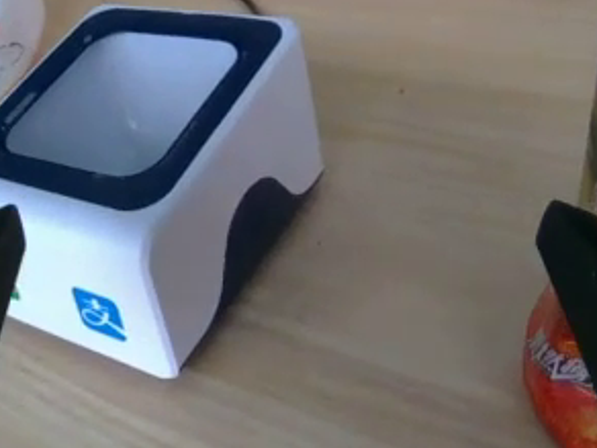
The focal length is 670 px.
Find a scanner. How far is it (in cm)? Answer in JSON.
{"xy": [127, 181], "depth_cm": 18.9}
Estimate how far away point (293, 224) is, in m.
0.246
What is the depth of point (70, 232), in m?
0.186
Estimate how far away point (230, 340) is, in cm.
21.5
